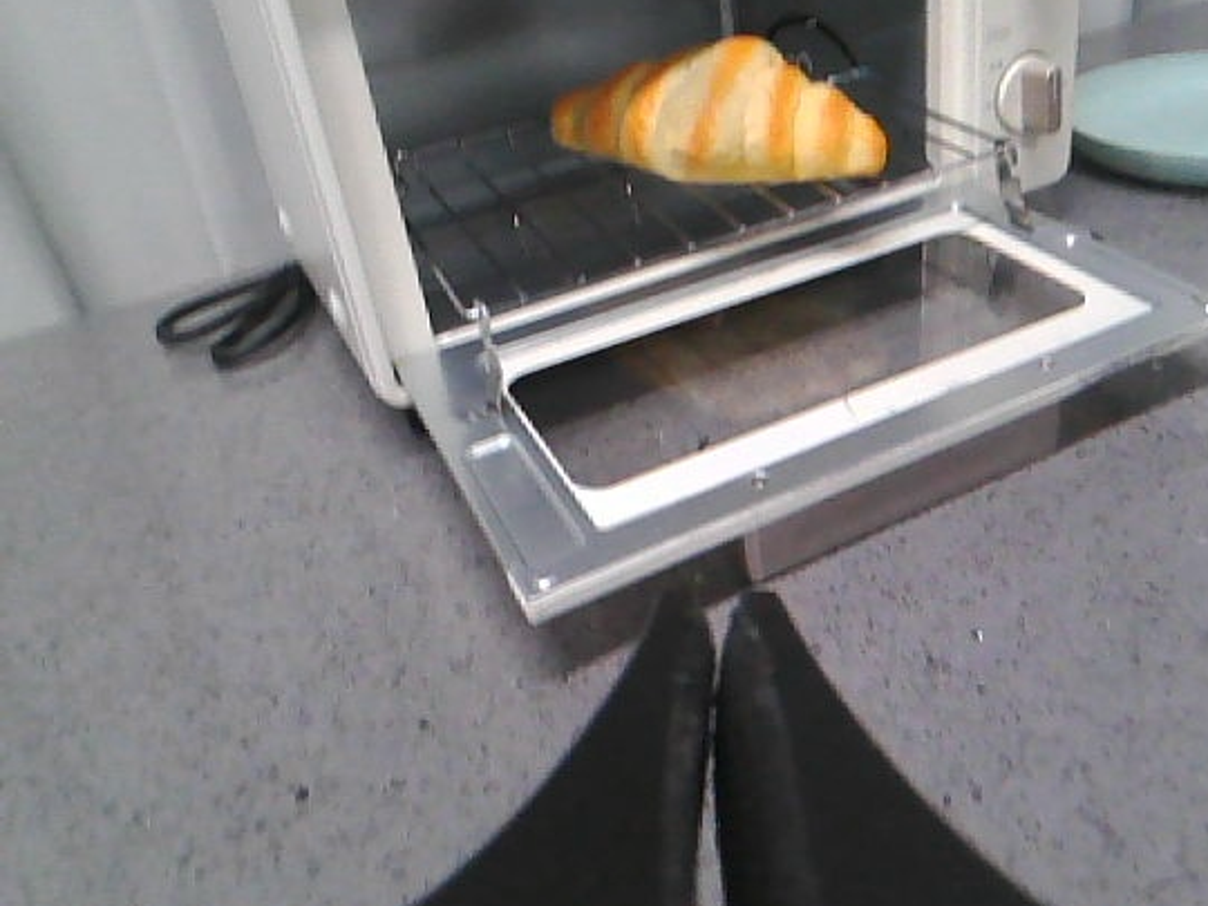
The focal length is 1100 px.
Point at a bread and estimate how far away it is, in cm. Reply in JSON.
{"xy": [712, 112], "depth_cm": 45.2}
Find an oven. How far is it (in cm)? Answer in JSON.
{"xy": [654, 370], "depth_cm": 49.2}
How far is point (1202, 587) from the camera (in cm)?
34.1
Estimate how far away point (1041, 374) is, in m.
0.39
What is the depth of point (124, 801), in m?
0.31
